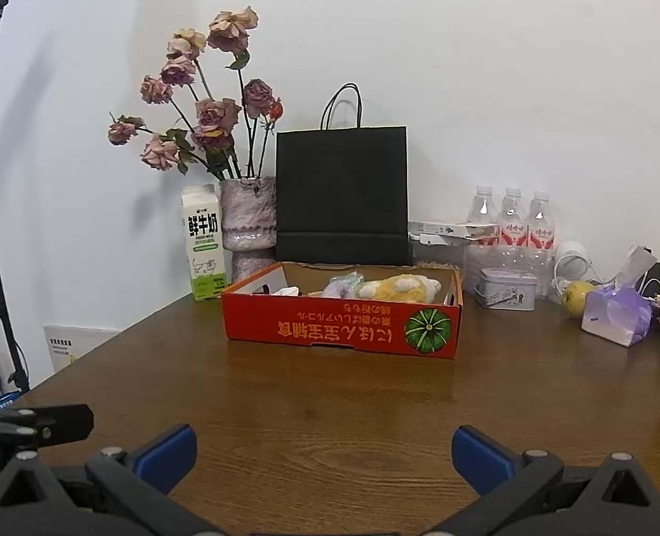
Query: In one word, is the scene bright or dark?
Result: Bright
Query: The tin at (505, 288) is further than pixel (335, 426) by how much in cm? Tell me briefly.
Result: Estimated 33cm.
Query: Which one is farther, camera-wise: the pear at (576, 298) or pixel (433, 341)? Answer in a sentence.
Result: That would be the pear at (576, 298).
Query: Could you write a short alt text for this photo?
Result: A wooden table seen past a robot gripper holds a red cardboard box, a black paper bag, a vase of faded roses and assorted small items against a white wall.
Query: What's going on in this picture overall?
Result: A brown wooden table stands against a plain white wall, with everyday items gathered toward its back edge, including flowers in a vase, a milk carton, a black shopping bag, an open red box and clear plastic bottles. Dark gripper parts with blue pads reach in from the bottom, and the tabletop in front of them is clear.
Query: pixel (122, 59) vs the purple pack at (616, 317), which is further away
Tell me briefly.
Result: Pixel (122, 59), I'd say.
